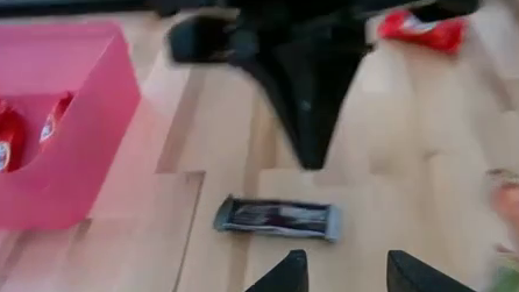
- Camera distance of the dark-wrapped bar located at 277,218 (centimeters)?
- Roughly 26.6 centimeters.
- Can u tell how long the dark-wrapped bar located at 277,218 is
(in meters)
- Roughly 0.089 meters.
